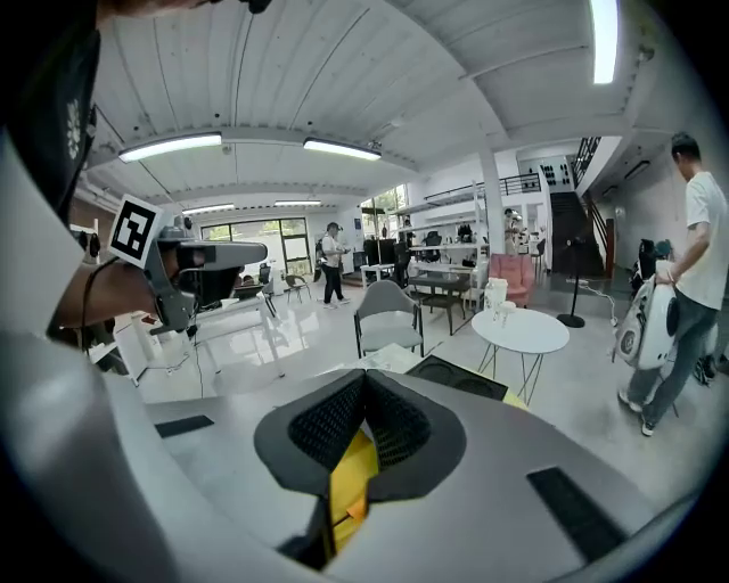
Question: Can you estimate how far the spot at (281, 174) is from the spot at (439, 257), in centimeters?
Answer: 446.7

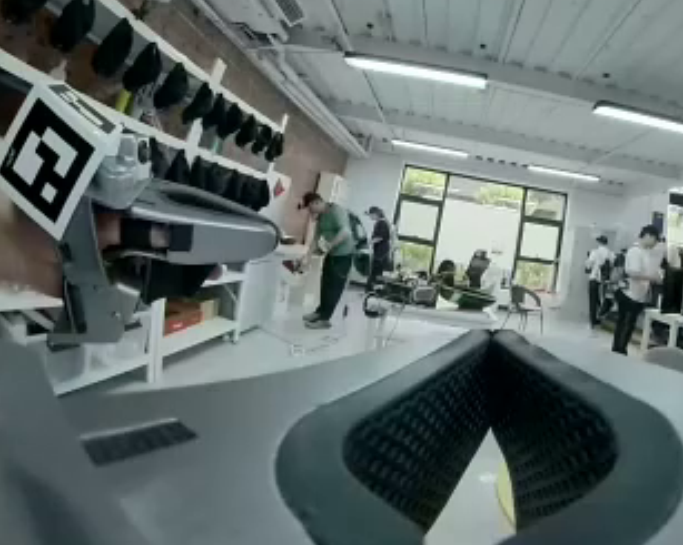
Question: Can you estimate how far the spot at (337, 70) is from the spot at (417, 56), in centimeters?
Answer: 139.3

